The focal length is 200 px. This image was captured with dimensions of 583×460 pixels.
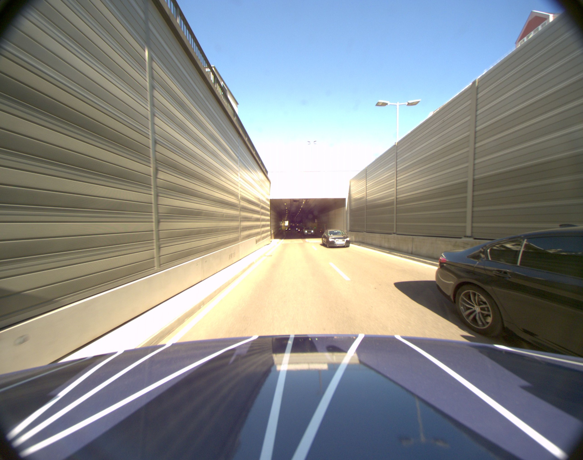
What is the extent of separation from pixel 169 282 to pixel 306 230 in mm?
32965

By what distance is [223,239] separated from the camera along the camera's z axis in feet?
25.3

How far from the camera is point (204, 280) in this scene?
5.87 metres

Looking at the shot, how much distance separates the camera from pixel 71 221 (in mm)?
2459

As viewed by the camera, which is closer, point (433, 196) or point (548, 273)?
point (548, 273)

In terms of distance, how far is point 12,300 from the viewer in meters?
1.93

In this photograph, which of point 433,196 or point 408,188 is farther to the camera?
point 408,188

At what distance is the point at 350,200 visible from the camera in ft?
70.6

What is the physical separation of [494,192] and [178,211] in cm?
844

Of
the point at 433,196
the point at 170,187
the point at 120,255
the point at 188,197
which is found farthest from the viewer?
the point at 433,196

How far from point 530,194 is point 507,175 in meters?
0.81

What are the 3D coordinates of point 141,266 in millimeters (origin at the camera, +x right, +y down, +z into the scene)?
(-2626, 586, 3546)

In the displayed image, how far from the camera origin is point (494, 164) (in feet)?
19.0

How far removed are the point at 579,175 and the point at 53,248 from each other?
340 inches

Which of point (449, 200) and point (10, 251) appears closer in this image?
point (10, 251)

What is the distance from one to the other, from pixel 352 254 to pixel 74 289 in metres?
11.4

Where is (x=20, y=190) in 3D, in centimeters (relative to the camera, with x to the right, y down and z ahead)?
(-266, -41, 200)

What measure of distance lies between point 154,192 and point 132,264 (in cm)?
140

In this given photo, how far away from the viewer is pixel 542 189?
4690 mm

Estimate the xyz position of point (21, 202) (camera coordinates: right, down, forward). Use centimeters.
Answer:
(-265, -29, 200)

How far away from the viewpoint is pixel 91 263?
2.68 m

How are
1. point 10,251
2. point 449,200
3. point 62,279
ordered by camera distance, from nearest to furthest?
point 10,251 < point 62,279 < point 449,200

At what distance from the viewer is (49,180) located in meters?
2.24
